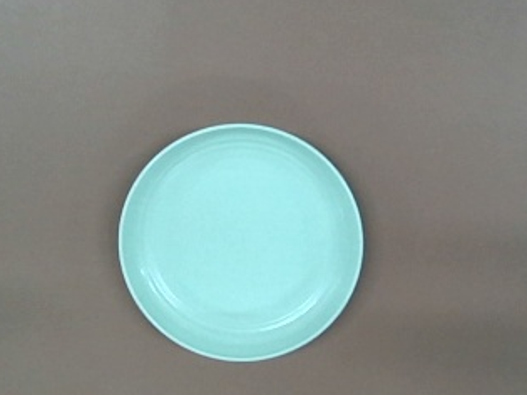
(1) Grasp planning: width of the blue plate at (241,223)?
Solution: around 19.7 centimeters
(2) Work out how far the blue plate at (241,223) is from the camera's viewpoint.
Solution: around 54.2 centimeters
